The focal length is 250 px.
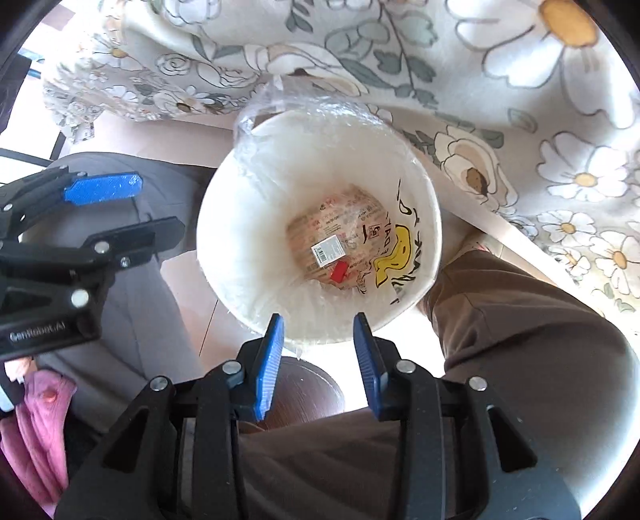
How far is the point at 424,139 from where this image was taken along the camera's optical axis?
6.93 inches

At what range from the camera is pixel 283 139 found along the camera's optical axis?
0.795 feet

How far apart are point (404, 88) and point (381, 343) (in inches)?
4.56

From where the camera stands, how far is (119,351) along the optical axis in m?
0.14

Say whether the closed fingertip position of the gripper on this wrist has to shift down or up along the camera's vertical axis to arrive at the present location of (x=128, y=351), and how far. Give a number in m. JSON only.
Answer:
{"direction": "down", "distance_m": 0.039}

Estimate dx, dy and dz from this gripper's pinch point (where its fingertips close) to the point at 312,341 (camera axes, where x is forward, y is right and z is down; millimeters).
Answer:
(83, -6, 34)

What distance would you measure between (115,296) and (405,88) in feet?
0.83

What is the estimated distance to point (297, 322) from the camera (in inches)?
9.81

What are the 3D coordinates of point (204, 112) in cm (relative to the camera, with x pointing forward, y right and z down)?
(26.1, -15.3, -20.2)

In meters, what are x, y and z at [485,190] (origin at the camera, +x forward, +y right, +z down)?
(0.154, 0.132, -0.057)

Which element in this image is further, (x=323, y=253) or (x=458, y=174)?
(x=323, y=253)

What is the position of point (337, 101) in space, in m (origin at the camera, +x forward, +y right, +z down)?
(0.153, 0.015, -0.119)

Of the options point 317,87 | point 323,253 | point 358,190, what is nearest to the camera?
point 317,87

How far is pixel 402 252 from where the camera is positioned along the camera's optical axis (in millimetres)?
299

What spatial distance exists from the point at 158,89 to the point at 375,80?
28.6 centimetres

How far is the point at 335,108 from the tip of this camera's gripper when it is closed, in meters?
0.16

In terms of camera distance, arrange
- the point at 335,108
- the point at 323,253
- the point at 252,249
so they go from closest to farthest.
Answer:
the point at 335,108
the point at 252,249
the point at 323,253

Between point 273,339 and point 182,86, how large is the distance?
0.844 ft

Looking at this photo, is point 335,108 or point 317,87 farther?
point 335,108

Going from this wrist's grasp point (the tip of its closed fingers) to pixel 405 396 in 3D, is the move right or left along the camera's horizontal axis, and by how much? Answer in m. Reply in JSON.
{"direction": "right", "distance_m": 0.027}

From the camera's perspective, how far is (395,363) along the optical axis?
0.261 ft

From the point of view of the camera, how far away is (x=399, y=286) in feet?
0.78

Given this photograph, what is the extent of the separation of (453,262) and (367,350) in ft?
1.10

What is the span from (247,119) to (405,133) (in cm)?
13.7

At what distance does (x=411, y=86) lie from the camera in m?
0.08

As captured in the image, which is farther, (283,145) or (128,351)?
(283,145)

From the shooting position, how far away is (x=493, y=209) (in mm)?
173
